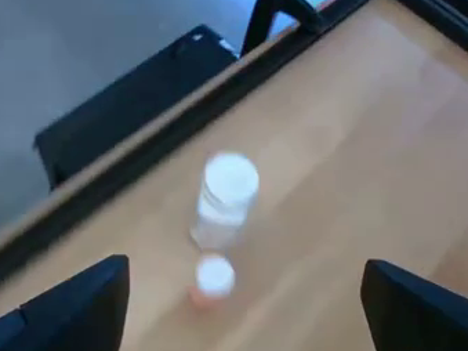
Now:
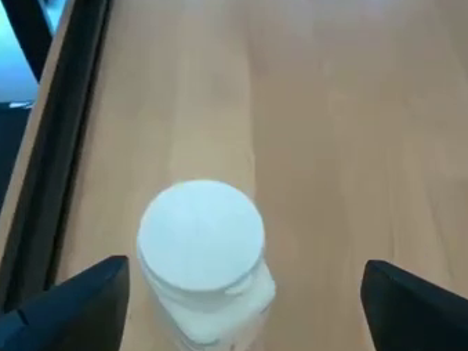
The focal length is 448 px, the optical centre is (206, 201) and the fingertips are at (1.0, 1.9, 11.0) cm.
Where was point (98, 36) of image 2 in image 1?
[286, 59]
